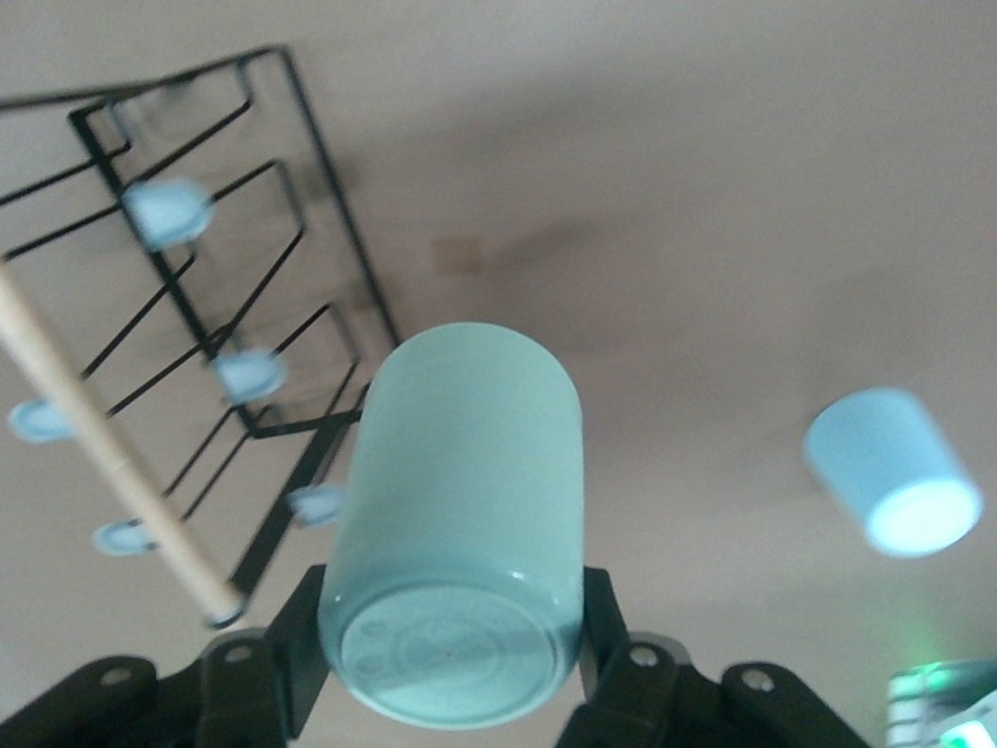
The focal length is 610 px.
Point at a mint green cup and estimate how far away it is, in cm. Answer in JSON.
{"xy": [452, 603], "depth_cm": 11.7}
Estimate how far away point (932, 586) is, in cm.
47.9
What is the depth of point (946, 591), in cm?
48.1
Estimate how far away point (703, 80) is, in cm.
30.8
